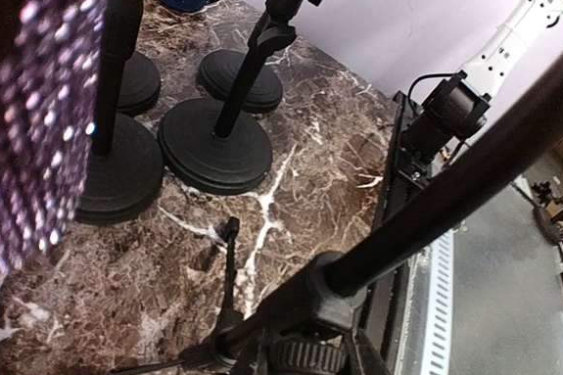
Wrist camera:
The lateral offset of the stand at (125, 168) from the gripper fingertips is 0.137 metres left.
Measured from the fingertips, the black knurled knob at (305, 362) is 0.022 metres away.
Moving straight along its axis, the tool tip reaches the level of the stand at (125, 168) after 0.148 metres.
